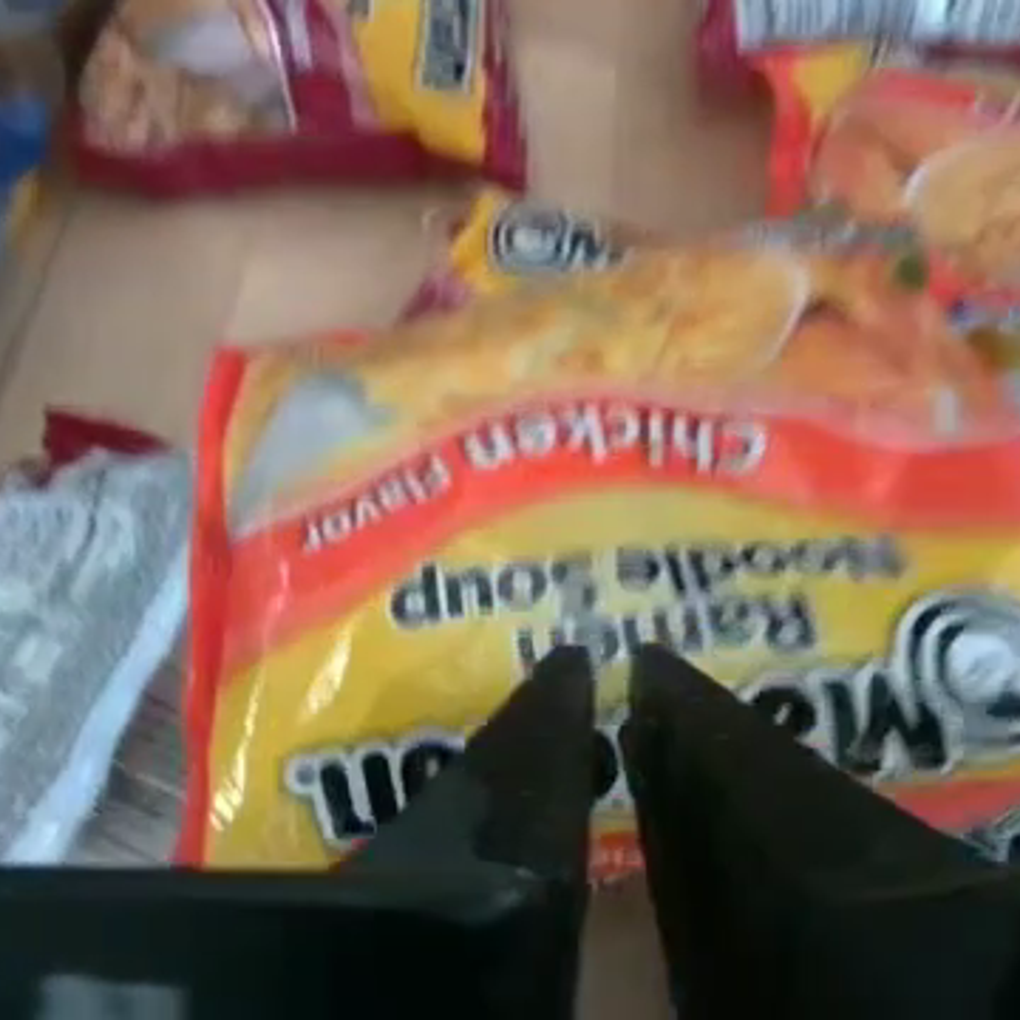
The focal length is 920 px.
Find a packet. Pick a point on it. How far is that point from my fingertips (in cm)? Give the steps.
Where the fingertips would meet: pixel (603, 679), depth: about 11.0 cm
Packet: pixel (247, 94), depth: about 23.2 cm
Ahead = object depth - fingertip depth = 23.2 - 11.0 = 12.2 cm
Right of the fingertips: about -7.9 cm
Down from the fingertips: about -12.7 cm
Straight-line distance = sqrt(ahead^2 + right^2 + down^2) = sqrt(12.2^2 + (-7.9)^2 + (-12.7)^2) = 19.3 cm
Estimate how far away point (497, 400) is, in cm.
14.5
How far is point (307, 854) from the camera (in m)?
0.115
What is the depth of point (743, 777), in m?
0.071
